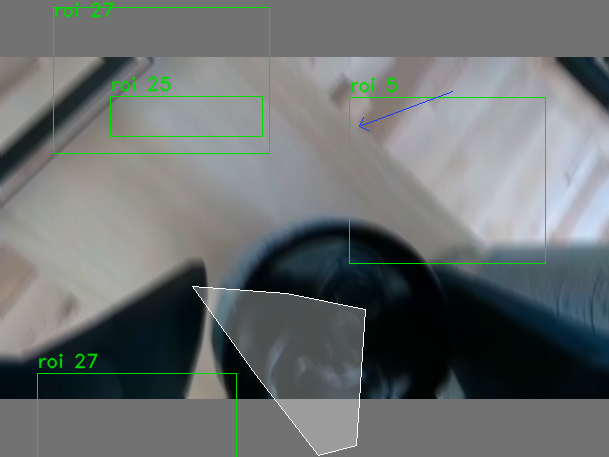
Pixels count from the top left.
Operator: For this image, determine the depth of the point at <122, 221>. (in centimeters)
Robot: Somewhere near 22.5 centimeters.
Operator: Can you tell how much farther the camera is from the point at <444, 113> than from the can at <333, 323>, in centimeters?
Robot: Looks like 35.6 centimeters.
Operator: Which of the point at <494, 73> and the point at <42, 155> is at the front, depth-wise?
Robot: The point at <42, 155> is in front.
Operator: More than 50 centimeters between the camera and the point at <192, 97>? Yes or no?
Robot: no
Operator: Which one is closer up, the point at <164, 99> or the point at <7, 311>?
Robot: That would be the point at <164, 99>.
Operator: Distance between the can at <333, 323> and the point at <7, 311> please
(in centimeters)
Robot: About 35.7 centimeters apart.
